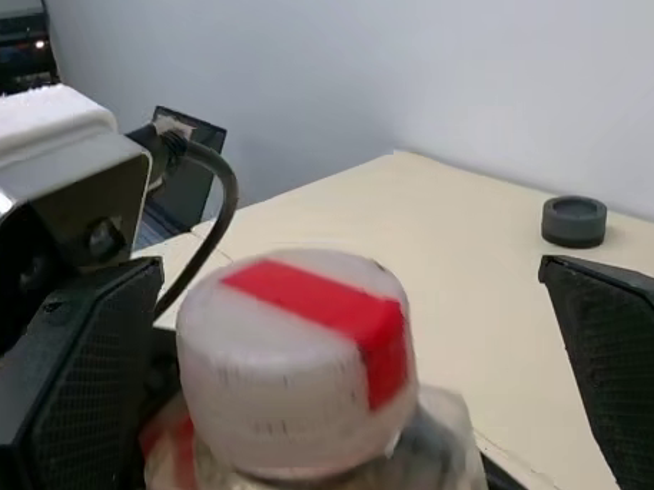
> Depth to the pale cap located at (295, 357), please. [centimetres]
Maybe 8.5 centimetres.
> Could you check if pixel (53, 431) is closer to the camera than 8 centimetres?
yep
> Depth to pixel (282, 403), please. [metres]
I'd estimate 0.085 metres.
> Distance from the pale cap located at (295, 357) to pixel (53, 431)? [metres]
I'd say 0.034 metres.
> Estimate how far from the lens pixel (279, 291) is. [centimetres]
Roughly 10.0 centimetres.
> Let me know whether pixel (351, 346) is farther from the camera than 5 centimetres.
yep
